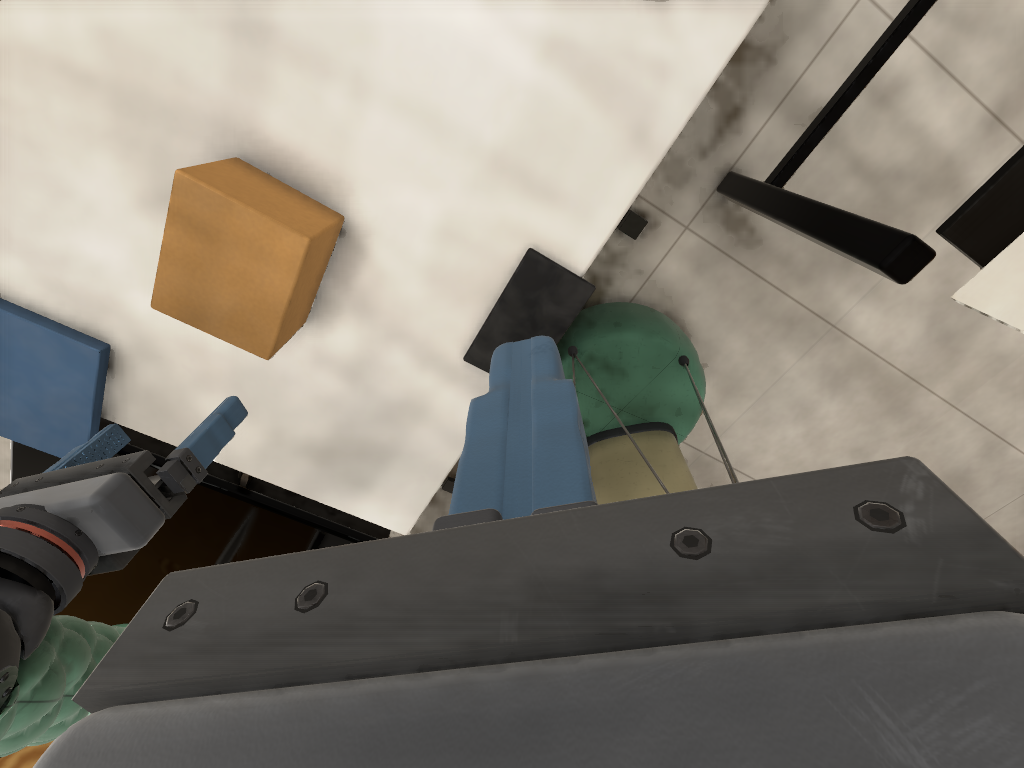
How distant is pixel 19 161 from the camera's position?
534 mm

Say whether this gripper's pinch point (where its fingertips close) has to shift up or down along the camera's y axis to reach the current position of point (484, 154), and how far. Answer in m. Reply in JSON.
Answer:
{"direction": "up", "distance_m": 0.248}

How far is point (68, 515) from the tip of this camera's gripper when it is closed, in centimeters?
31.7

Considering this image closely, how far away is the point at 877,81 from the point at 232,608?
5.336ft

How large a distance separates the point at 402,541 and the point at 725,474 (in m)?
1.96

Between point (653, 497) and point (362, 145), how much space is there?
564 millimetres

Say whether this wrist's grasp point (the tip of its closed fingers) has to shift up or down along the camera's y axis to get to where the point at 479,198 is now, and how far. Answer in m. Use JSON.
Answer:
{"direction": "up", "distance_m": 0.209}

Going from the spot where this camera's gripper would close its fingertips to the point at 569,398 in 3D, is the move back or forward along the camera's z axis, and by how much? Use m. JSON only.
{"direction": "back", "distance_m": 0.041}

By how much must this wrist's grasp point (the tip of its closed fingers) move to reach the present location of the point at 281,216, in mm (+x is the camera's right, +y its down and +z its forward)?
(-236, -162, 317)

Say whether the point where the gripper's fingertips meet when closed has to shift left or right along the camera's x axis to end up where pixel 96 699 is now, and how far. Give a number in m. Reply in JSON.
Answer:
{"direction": "left", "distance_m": 0.058}

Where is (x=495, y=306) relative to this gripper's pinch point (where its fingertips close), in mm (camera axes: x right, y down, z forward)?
(-27, -94, 453)

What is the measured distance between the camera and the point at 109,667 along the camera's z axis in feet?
0.21

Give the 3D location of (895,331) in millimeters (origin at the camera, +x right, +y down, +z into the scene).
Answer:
(1217, -167, 1492)

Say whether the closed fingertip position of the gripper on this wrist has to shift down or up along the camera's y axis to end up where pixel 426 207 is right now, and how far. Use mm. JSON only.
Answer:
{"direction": "up", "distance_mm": 201}

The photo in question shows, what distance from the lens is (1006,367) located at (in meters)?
1.55

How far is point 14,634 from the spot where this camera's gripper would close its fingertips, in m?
0.32

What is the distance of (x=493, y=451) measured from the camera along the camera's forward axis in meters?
0.10

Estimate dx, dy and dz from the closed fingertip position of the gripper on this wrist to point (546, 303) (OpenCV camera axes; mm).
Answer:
(38, -97, 449)

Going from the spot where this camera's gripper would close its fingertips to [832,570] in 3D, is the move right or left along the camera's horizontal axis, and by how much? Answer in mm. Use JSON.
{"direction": "right", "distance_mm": 28}

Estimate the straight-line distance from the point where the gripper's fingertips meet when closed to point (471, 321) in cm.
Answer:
48.2
